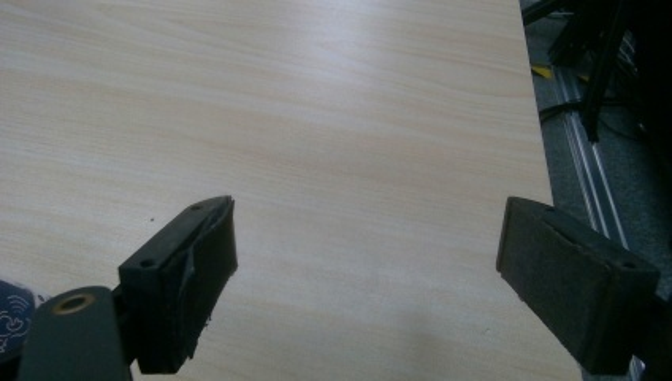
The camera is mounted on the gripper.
Prompt: How far is the surface at (164, 51) from where the picture was taken, in mm?
Response: 205 millimeters

Prompt: Tell me the distance from the camera to the surface at (173, 196). [mm]
Response: 153 millimeters

Prompt: nearer the camera? the surface at (490, 194) or the surface at (493, 304)
Response: The surface at (493, 304)

Prompt: Could you estimate how far the surface at (240, 250) is from the camera, in mm?
Response: 141 millimeters

Prompt: Range to the surface at (301, 223), in mm?
Response: 149 millimeters

Prompt: Need depth of the surface at (316, 223) from the camera. [mm]
Response: 149 millimeters

